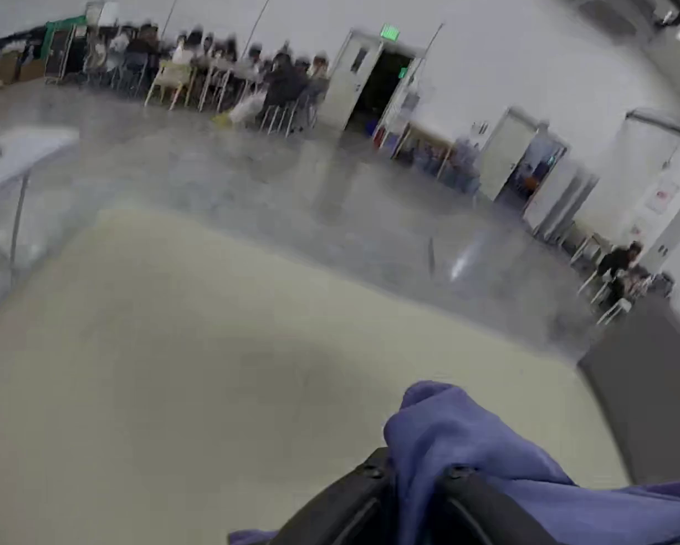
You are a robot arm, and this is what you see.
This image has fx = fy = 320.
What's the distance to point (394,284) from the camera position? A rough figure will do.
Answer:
214 centimetres
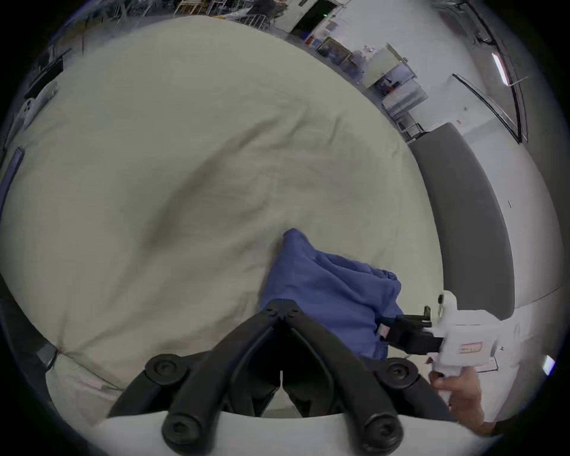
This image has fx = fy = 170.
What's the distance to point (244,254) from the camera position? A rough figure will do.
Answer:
18 centimetres
